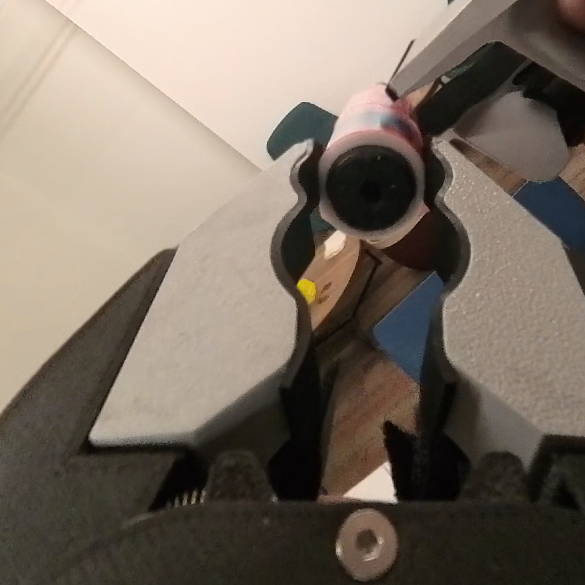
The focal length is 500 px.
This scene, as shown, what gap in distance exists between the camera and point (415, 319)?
3.335ft

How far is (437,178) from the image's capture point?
0.111 m

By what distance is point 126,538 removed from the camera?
0.059 m

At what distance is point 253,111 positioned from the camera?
367.4 centimetres

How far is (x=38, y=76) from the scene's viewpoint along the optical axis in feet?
12.864

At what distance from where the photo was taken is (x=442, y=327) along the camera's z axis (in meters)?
0.076

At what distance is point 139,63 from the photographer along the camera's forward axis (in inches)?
140.49

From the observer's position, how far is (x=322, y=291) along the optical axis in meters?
2.743

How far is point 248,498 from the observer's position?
63 mm
